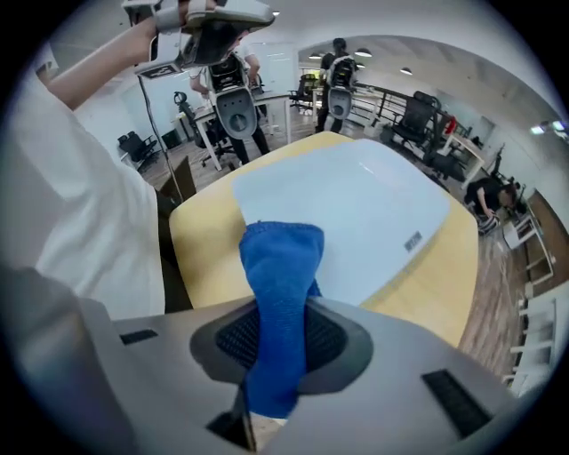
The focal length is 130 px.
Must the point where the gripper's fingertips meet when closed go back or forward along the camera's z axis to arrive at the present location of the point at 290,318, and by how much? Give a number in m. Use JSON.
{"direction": "back", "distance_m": 0.029}

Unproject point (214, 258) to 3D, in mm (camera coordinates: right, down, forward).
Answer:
(-123, 51, 208)

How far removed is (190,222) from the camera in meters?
0.254

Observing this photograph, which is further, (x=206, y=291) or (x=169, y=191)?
(x=169, y=191)

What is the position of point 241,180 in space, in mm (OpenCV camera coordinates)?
(-79, -82, 217)

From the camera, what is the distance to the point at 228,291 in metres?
0.179

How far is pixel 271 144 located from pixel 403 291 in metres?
2.460

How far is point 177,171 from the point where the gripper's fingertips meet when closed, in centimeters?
81.9

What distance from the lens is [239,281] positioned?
186 mm

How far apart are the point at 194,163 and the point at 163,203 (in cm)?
245.4

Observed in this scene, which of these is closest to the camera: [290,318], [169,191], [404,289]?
[290,318]

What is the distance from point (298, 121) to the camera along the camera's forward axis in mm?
2712

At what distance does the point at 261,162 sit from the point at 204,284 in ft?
1.065

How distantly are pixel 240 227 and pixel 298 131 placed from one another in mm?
2822

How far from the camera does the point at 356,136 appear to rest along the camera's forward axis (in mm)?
2103

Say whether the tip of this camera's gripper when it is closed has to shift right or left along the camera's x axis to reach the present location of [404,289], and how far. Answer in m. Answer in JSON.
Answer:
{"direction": "right", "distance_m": 0.197}

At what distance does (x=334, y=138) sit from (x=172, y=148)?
4767 mm

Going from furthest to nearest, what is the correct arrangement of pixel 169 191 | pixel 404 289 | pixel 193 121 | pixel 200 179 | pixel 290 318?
pixel 200 179 > pixel 193 121 > pixel 169 191 > pixel 404 289 > pixel 290 318

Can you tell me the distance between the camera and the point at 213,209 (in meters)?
0.267

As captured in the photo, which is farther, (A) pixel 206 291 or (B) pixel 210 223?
(B) pixel 210 223

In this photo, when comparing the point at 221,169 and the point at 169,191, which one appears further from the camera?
the point at 221,169

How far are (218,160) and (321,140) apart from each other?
1.851 metres

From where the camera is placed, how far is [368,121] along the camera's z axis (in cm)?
198.0

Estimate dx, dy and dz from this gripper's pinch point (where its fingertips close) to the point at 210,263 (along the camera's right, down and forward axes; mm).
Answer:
(-123, 7, 97)

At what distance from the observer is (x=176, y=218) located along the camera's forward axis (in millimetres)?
264

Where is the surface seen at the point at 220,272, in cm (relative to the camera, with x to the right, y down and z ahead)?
(-10.7, 7.1, 19.5)

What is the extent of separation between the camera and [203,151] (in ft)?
7.252
